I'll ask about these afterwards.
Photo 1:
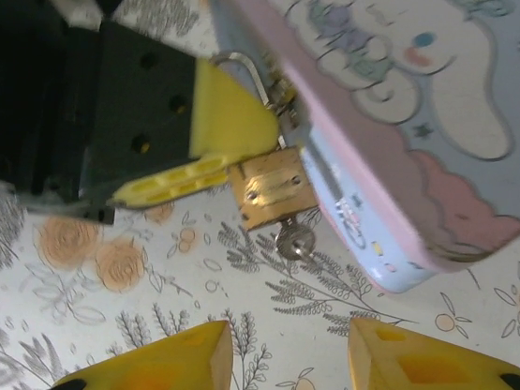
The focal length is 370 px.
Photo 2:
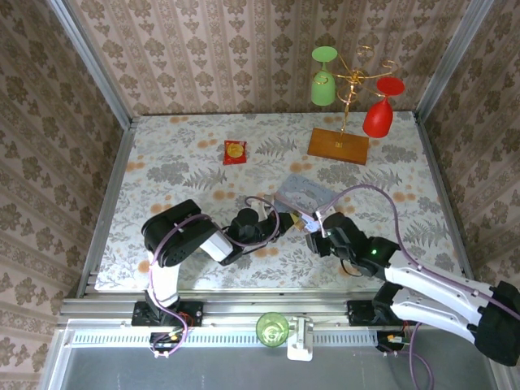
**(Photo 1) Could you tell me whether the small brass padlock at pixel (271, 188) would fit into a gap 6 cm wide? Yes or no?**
Yes

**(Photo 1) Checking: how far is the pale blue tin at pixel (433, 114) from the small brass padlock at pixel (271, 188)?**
6.1 cm

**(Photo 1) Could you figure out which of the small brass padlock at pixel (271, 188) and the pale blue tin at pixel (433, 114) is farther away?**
The small brass padlock

